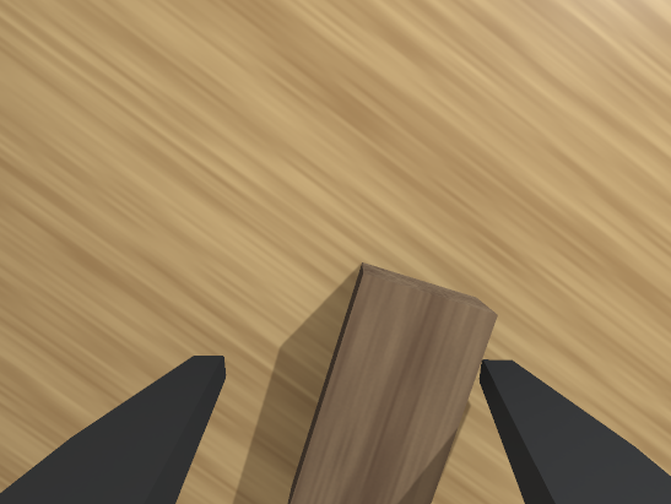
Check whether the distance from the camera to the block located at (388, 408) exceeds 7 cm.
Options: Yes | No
Yes
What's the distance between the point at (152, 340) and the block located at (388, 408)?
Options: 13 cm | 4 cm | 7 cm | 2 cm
7 cm
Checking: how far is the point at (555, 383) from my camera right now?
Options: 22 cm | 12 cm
12 cm
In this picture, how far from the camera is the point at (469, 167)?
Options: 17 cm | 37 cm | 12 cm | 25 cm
12 cm
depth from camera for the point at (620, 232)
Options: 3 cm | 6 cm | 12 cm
12 cm
